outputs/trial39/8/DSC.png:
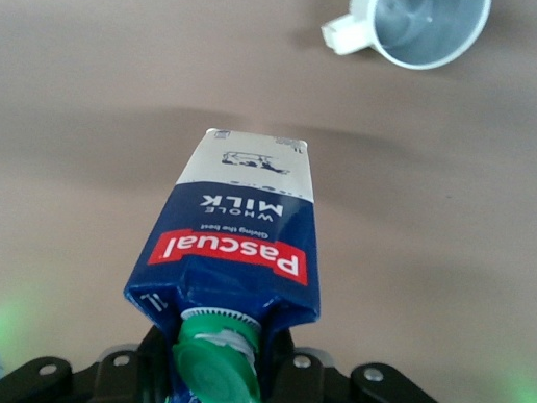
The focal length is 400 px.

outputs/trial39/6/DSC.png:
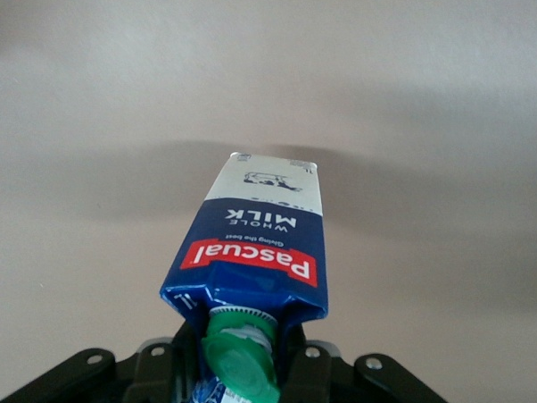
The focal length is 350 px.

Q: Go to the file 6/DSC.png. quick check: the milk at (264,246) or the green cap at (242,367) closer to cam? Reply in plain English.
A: The green cap is in front.
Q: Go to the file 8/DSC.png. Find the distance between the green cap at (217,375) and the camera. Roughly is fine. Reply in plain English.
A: It's roughly 12 cm from the lens.
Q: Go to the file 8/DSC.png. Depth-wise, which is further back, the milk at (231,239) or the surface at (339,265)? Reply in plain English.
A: Probably the surface at (339,265).
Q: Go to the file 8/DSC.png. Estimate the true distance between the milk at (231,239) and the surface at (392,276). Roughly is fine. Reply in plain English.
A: approx 41 cm
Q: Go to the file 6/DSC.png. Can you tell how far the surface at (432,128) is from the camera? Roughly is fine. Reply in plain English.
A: 38 cm.
